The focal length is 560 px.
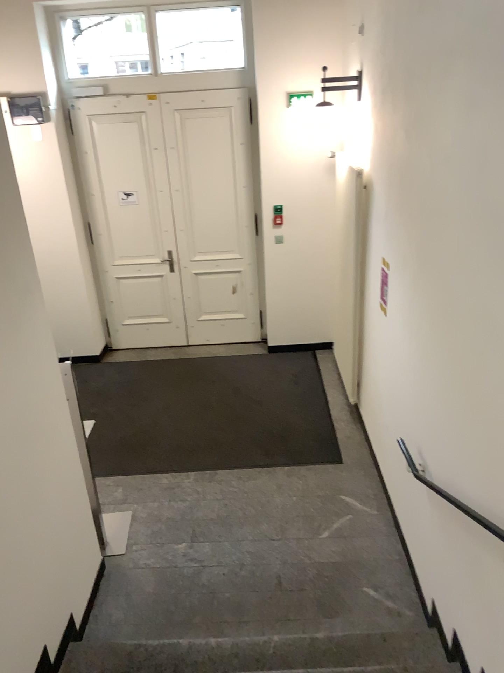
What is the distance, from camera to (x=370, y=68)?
3643 mm

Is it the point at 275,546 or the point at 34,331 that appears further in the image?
the point at 275,546

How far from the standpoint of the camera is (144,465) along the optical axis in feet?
14.5

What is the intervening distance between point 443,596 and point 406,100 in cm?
242

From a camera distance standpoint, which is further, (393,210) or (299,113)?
(299,113)

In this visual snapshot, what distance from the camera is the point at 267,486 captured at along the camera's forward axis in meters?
4.14

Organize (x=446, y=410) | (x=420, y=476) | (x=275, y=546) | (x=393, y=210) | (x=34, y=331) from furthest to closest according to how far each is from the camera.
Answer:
(x=275, y=546) > (x=393, y=210) > (x=420, y=476) > (x=34, y=331) > (x=446, y=410)

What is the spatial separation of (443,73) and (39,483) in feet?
8.43

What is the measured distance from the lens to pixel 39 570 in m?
2.63

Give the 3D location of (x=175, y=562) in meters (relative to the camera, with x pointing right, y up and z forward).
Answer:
(-0.47, -1.47, 3.53)

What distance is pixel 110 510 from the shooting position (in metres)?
3.97

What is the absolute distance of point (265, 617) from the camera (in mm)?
3082

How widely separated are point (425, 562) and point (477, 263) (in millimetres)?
1652

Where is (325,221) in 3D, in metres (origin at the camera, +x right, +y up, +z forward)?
(0.60, 0.88, 4.53)

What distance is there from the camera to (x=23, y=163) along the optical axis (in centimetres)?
286

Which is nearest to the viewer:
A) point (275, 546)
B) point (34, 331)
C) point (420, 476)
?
point (34, 331)

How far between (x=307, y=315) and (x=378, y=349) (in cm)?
127

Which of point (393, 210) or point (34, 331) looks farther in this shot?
point (393, 210)

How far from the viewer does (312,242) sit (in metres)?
4.68

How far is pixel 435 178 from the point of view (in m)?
2.47

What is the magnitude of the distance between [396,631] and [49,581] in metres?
1.78

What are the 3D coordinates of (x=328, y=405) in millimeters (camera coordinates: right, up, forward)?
(686, -672, 4965)

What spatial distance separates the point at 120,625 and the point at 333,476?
6.02ft
